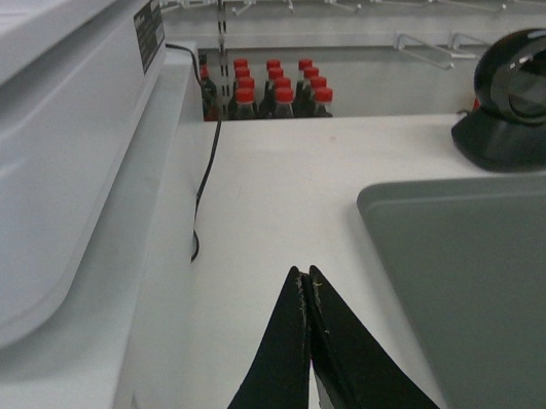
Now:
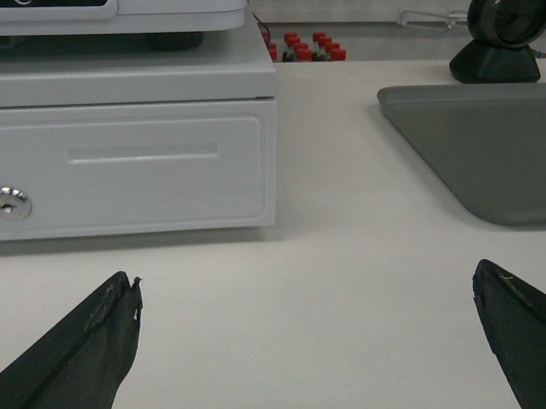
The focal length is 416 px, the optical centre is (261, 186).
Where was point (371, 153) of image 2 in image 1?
hidden
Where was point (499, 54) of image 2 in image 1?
[513, 130]
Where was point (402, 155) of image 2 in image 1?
[381, 319]
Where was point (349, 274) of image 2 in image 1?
out of view
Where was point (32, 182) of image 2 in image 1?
out of view
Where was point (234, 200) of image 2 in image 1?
out of view
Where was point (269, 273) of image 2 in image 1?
out of view
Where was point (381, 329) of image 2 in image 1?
out of view
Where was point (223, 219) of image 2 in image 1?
out of view
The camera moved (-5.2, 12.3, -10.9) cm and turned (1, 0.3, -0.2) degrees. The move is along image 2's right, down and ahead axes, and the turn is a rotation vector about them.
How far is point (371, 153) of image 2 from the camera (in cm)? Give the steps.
In image 1: hidden, so can't triangulate
Depth ≈ 38.7 cm
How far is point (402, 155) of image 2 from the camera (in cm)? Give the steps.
In image 1: (381, 319)
Lens distortion: small
Without the rotation = (381, 319) rotated by (-1, -0.3, 0.2) degrees = (379, 327)
Parallax in y = 327 − 155 = 172 px
Pixels from centre = 327 − 186 = 141 px
Depth = (focal length × move down − pixels from centre × move ahead) ÷ parallax = (416 × 12.3 − 141 × (-10.9)) ÷ 172 = (5116.8 − (-1536.9)) ÷ 172 = 6653.7 ÷ 172 = 38.7 cm
